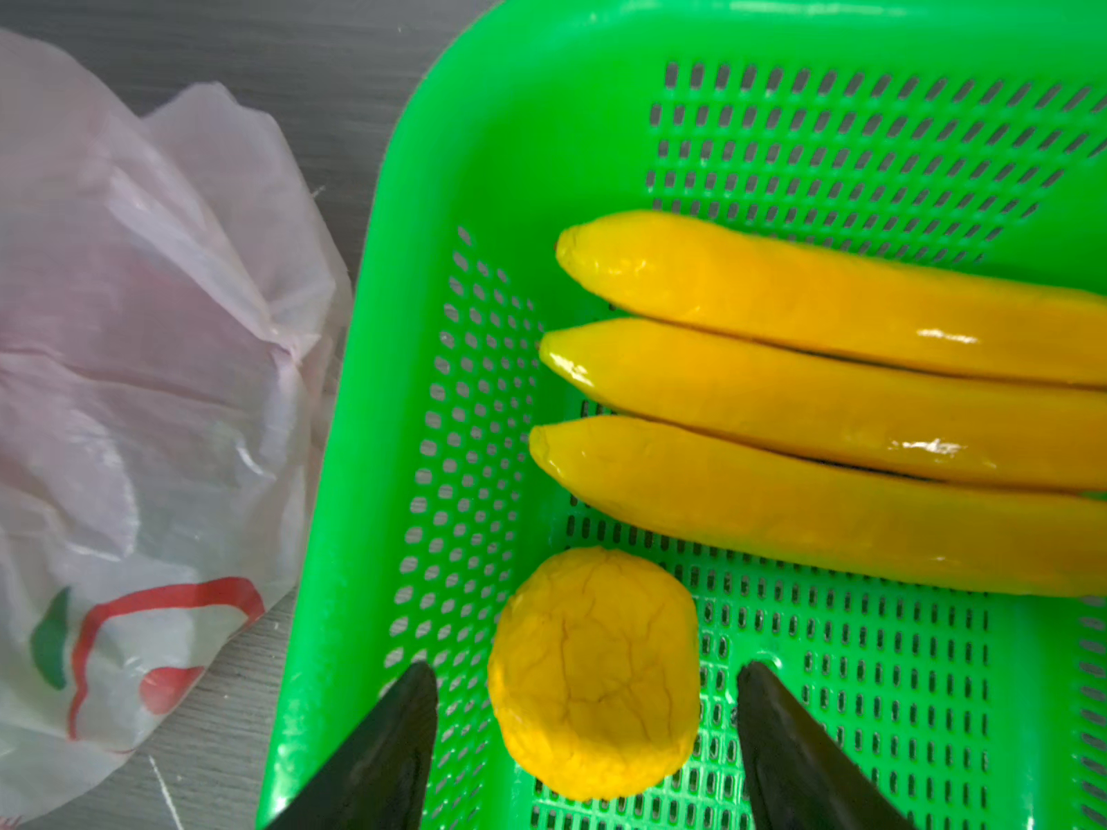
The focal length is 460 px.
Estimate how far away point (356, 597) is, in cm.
10.9
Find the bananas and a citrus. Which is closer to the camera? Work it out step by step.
Bananas: at (889, 445), depth ~ 15.2 cm
Citrus: at (595, 675), depth ~ 12.8 cm
Compare the depths: 12.8 < 15.2
Closer: citrus
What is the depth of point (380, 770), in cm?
6.8
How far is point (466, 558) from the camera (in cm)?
15.2
